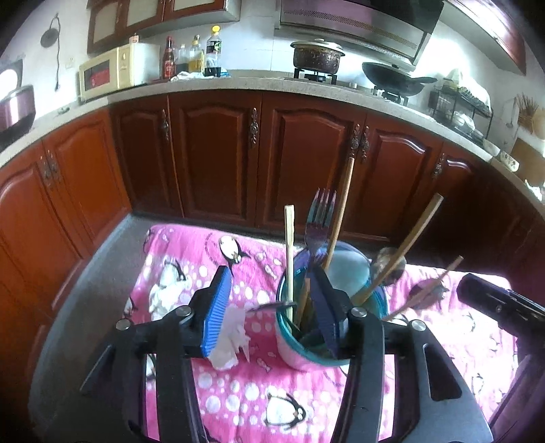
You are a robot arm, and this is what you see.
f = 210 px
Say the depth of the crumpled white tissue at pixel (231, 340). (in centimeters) 23.3 centimeters
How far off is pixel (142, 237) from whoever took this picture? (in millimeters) 1059 millimeters
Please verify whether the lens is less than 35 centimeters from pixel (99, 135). no
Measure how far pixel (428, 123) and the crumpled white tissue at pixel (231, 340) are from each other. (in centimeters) 95.9 centimeters
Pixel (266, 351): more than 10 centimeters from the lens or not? yes
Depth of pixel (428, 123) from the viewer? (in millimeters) 600 millimeters
